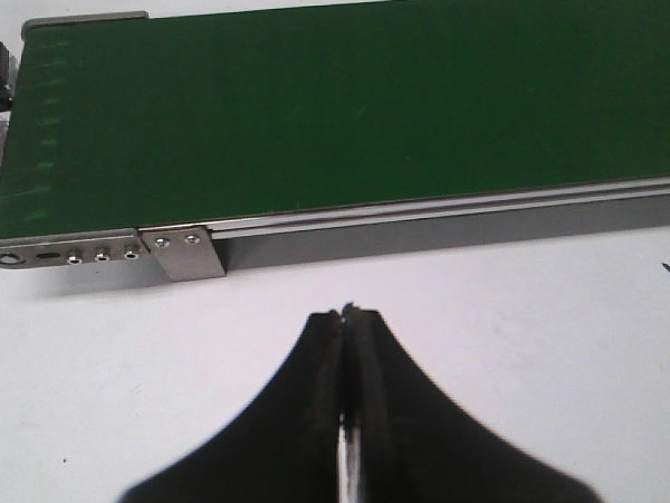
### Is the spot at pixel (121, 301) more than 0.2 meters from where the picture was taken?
Yes.

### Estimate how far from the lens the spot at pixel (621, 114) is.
0.324 meters.

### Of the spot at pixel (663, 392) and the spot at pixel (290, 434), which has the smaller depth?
The spot at pixel (290, 434).

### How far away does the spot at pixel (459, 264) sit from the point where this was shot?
0.363 meters.

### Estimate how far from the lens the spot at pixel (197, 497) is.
0.053 meters.

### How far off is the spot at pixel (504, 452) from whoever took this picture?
0.064 meters.

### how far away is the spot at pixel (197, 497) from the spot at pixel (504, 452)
0.034 meters.

